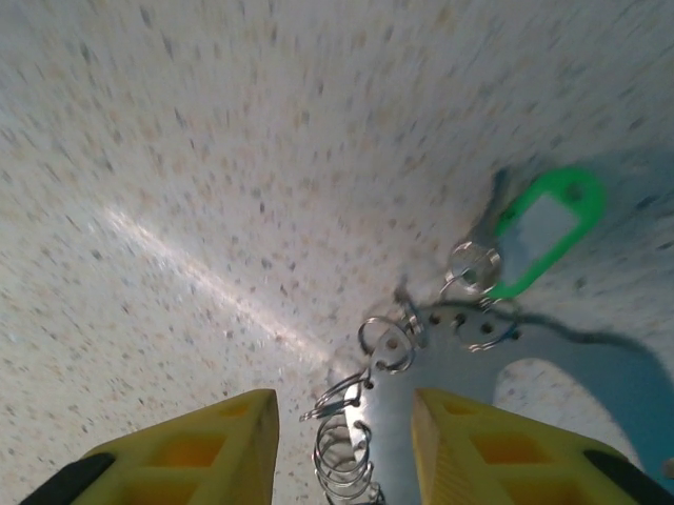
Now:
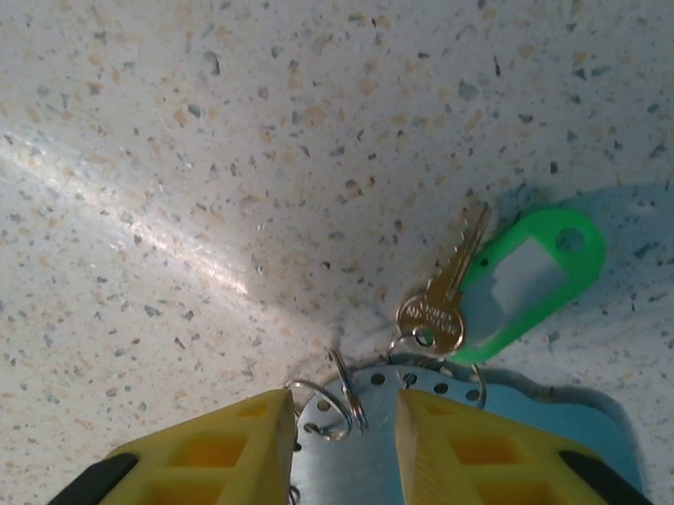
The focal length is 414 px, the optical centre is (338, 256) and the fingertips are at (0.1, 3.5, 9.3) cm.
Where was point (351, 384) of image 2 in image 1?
[413, 325]
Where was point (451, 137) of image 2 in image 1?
[479, 123]
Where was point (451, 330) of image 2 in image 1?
[490, 272]
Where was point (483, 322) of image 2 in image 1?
[514, 263]
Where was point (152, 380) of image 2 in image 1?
[261, 323]
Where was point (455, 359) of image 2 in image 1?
[495, 297]
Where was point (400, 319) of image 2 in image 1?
[451, 264]
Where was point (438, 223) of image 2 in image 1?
[474, 186]
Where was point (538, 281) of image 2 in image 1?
[553, 228]
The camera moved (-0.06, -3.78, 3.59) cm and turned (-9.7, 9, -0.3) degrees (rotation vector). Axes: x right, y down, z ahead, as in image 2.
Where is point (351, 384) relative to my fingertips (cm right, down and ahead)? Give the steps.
Match in image 1: (413, 325)
Lens distortion: small
With the camera's turn undone = (413, 325) rotated by (9.7, -9, 0.3) degrees = (346, 254)
Shift in y = 254 - 384 = -130 px
Pixels from centre = 254 - 256 = -2 px
Depth = (focal length * move down - pixels from centre * move ahead) / shift = (414 * (-3.78) - (-2) * 3.59) / (-130) = (-1564.92 - (-7.18)) / (-130) = -1557.74 / (-130) = 12.0 cm
Right of the camera = (x - centre x) * depth / focal length = (351 - 338) * 12.0 / 414 = 0.4 cm
Down from the camera = (y - centre y) * depth / focal length = (384 - 256) * 12.0 / 414 = 3.7 cm
From the fingertips = (right, down, depth) - fingertips = (0.4, 3.7, 12.0) - (0.1, 3.5, 9.3) = (0.3, 0.2, 2.7) cm
Between the fingers? no
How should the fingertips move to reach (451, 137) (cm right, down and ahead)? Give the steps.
Match in image 1: (479, 123)
Lens distortion: small
With the camera's turn undone = (479, 123) rotated by (9.7, -9, 0.3) degrees = (418, 48)
Shift in y = 48 - 137 = -89 px
Pixels from centre = 48 - 256 = -208 px
Depth = (focal length * move down - pixels from centre * move ahead) / shift = (414 * (-3.78) - (-208) * 3.59) / (-89) = (-1564.92 - (-746.72)) / (-89) = -818.2 / (-89) = 9.2 cm
Right of the camera = (x - centre x) * depth / focal length = (451 - 338) * 9.2 / 414 = 2.5 cm
Down from the camera = (y - centre y) * depth / focal length = (137 - 256) * 9.2 / 414 = -2.6 cm
From the fingertips = (right, down, depth) - fingertips = (2.5, -2.6, 9.2) - (0.1, 3.5, 9.3) = (2.4, -6.1, -0.1) cm
Between the fingers? no
